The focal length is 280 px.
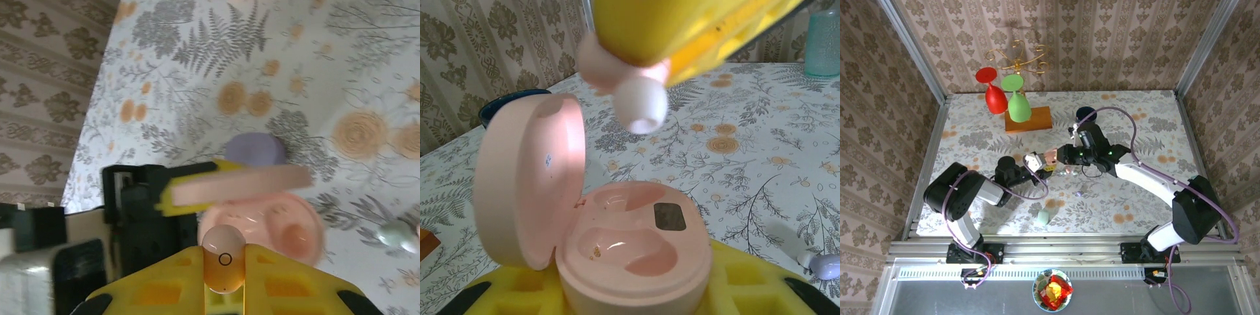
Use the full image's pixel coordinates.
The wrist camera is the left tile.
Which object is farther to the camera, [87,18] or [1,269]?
[87,18]

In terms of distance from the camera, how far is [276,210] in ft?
0.423

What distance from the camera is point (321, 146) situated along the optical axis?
0.815 feet

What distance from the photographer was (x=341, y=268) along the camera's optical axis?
22.2cm

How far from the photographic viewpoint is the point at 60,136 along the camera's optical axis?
0.627 meters

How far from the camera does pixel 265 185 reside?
98 millimetres

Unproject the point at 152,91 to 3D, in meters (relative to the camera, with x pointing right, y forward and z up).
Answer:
(-0.086, 0.432, 0.100)

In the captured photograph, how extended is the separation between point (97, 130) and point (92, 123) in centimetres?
2.9

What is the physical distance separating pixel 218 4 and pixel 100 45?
37.4 cm

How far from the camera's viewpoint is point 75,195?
1.792ft

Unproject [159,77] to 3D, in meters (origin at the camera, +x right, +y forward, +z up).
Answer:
(-0.077, 0.427, 0.120)

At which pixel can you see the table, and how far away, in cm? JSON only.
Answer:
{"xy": [362, 67], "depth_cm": 23.4}

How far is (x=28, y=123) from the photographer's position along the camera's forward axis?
0.578 meters

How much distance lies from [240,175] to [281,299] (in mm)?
48

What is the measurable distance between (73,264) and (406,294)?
0.214m

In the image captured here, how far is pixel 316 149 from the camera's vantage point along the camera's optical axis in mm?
251

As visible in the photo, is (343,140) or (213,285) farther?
(343,140)

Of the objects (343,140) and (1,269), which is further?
(343,140)
